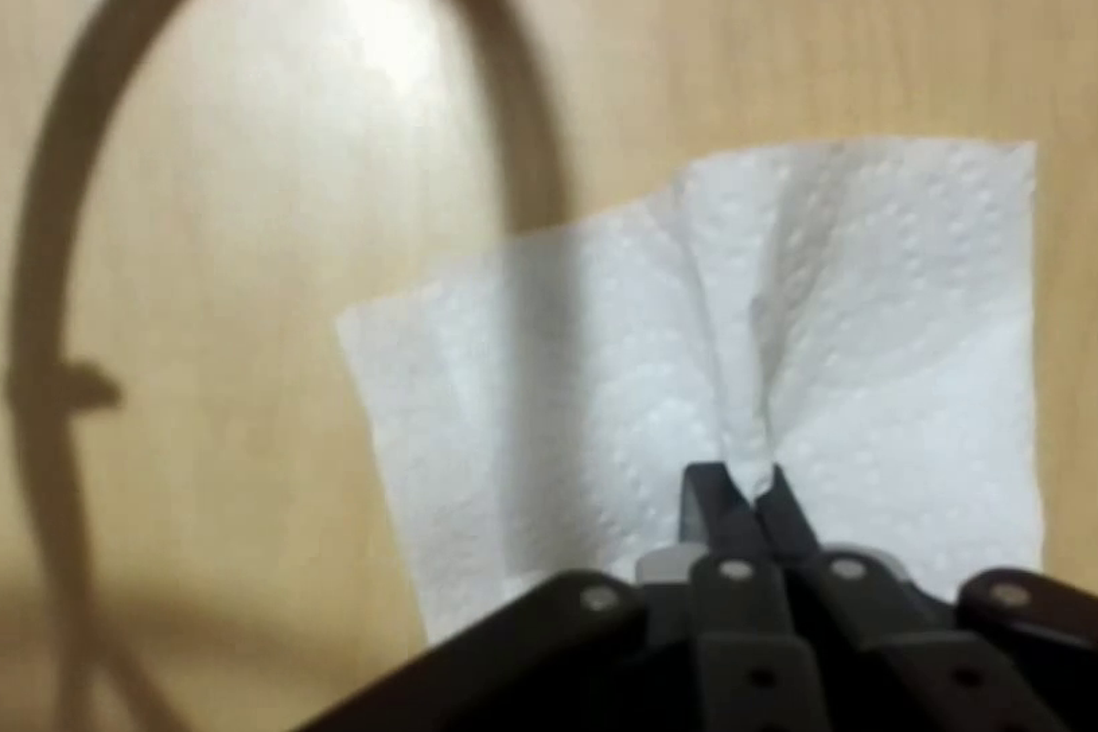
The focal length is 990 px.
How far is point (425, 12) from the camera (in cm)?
17.5
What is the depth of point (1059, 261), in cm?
17.0
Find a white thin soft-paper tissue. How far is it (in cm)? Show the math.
Pixel: (770, 319)
Edges: (368, 413), (1030, 357)
Size in pixels = sqrt((1030 - 368)^2 + (413 - 357)^2) = 664 px
Real size: about 11.4 cm
Depth = focal length * real size / size in pixels = 990 * 11.4 / 664 = 17.0 cm
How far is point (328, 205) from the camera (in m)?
0.18
